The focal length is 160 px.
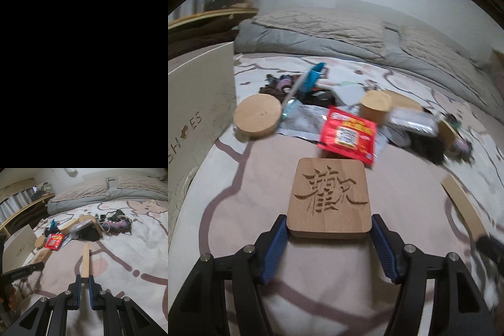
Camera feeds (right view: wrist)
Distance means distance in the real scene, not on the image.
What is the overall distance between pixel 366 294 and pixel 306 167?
119mm

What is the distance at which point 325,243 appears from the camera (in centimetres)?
11.3

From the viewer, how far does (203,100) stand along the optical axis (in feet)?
0.382

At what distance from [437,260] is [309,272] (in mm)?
87

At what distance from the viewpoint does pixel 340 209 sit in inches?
4.55

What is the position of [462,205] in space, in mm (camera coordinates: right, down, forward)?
(158, 43, 147)

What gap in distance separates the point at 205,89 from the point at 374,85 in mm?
354

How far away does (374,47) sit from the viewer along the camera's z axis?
58.8cm

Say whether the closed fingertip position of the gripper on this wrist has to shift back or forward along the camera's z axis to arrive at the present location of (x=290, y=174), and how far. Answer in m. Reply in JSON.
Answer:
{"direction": "forward", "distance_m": 0.025}

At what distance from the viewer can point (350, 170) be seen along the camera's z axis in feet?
0.471

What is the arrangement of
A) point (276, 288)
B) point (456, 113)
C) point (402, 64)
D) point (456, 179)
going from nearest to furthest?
point (276, 288)
point (456, 179)
point (456, 113)
point (402, 64)

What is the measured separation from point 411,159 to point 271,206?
0.179m

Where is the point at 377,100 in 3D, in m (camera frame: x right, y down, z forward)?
(0.061, -0.098, 0.211)

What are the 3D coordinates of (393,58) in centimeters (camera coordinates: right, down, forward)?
(28.8, -54.8, 61.6)

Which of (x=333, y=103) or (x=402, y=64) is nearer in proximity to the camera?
(x=333, y=103)

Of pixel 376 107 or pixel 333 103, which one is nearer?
pixel 376 107

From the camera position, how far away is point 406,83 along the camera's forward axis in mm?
402

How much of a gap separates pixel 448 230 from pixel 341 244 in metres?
0.121

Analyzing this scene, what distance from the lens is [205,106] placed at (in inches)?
4.85

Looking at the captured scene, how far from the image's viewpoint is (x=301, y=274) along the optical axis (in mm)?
94

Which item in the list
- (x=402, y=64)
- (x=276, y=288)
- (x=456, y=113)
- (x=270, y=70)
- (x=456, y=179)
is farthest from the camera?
(x=402, y=64)

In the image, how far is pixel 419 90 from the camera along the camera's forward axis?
1.322 feet

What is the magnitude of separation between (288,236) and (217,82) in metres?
0.190

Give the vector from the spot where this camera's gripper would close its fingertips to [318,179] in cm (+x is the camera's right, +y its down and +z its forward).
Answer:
(-0.8, -3.3, 0.5)

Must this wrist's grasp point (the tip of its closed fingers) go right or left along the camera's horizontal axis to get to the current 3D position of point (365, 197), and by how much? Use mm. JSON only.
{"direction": "right", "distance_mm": 31}

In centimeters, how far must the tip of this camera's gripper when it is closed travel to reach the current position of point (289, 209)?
3.4

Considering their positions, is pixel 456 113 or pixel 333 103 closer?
pixel 333 103
